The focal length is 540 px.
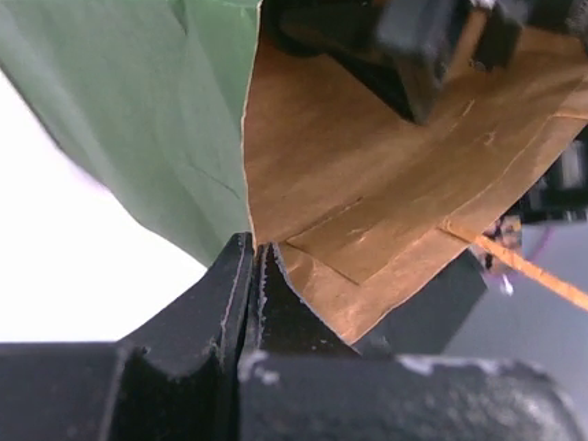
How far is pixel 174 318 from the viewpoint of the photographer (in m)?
0.089

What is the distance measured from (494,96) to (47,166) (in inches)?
10.56

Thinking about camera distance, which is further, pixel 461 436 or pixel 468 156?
pixel 468 156

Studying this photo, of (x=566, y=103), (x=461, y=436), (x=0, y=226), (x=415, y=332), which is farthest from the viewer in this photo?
(x=415, y=332)

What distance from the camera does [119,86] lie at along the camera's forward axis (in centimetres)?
14.4

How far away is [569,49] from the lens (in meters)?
0.225

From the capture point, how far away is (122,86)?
0.143 metres

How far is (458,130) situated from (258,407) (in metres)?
0.224

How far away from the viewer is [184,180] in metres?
0.146

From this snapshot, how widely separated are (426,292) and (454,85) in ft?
0.977

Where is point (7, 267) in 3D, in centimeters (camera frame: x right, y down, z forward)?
(-17.5, 2.9, 32.3)

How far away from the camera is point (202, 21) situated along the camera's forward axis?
10.6 centimetres

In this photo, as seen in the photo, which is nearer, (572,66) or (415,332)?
(572,66)

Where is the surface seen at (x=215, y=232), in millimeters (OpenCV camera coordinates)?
(-22, 3, 150)

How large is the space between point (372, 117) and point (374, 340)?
0.268 m

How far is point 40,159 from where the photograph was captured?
33.7 centimetres

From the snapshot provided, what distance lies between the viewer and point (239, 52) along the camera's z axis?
0.345ft

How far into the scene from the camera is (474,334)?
1.769ft

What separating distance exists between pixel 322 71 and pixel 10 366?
0.819 ft

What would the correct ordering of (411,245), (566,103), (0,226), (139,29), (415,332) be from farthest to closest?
(415,332)
(0,226)
(566,103)
(411,245)
(139,29)

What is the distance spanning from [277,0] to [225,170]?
15.4cm

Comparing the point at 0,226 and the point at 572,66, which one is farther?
the point at 0,226

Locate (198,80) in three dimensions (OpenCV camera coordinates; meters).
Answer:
(-0.021, -0.031, 0.117)
